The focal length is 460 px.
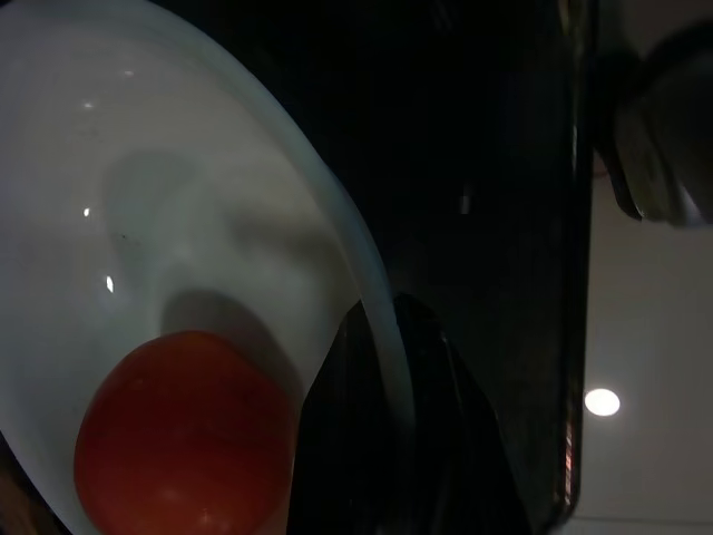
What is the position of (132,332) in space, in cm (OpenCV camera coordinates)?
(-8.0, 2.3, 15.8)

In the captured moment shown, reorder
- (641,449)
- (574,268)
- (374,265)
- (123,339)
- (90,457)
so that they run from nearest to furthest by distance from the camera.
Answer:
(374,265) < (90,457) < (123,339) < (574,268) < (641,449)

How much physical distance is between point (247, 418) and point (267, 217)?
50 millimetres

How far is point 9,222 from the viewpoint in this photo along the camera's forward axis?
0.14 meters

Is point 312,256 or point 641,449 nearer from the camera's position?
point 312,256

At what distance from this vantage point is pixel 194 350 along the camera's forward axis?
121mm

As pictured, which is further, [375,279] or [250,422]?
[250,422]

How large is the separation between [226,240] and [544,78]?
161 millimetres

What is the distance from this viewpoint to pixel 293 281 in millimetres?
122

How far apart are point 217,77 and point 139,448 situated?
3.37 inches

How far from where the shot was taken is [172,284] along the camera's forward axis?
0.15 metres

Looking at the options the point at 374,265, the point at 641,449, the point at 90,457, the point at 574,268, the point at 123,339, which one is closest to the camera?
the point at 374,265

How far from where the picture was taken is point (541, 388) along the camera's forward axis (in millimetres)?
256

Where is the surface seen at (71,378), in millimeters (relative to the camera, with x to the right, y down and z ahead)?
(-101, 39, 158)

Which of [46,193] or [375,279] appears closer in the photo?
[375,279]

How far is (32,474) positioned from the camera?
15.1 cm

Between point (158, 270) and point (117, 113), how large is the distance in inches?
2.07

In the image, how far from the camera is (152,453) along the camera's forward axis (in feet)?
0.34

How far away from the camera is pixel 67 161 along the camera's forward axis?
128mm

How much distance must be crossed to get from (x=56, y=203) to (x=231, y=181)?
64 mm

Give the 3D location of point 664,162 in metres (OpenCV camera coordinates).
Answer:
(0.182, -0.062, 0.270)

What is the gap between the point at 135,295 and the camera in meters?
0.15

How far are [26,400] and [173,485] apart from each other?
3.40 inches
